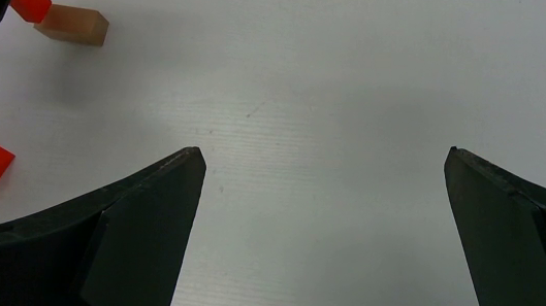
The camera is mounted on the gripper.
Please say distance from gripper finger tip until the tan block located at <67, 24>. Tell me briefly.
30.8 cm in a straight line.
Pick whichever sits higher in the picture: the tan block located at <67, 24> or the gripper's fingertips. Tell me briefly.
The tan block located at <67, 24> is higher in the picture.
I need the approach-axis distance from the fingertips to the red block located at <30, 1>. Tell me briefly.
Still 18.3 cm.
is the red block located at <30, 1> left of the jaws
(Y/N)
Y
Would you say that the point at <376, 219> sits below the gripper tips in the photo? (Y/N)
Y.
